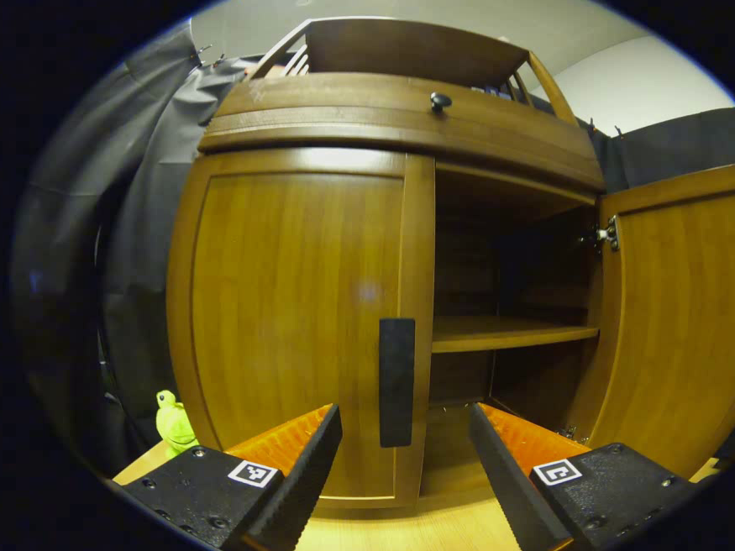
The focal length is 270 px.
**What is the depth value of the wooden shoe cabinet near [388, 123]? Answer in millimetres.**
approximately 229mm

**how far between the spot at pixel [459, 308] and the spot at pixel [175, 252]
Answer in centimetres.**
approximately 54.0cm

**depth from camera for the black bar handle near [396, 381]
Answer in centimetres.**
approximately 19.9cm

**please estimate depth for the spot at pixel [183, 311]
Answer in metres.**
approximately 0.219m

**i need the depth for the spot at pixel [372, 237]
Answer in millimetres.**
approximately 233mm

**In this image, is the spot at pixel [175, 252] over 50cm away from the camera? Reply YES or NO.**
NO

